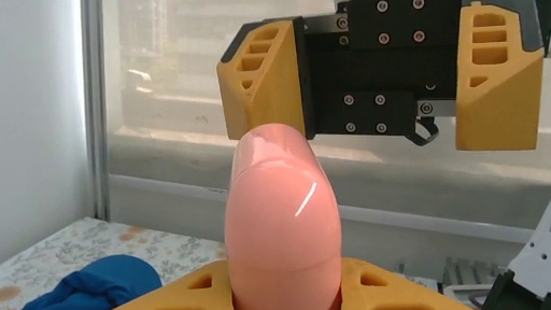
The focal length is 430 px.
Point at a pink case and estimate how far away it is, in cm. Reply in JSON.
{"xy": [282, 226], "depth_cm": 7.0}
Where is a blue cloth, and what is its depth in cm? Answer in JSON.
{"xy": [113, 280], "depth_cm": 58.0}
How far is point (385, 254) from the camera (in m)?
0.86
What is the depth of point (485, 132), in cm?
12.7
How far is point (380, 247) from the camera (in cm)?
85.6
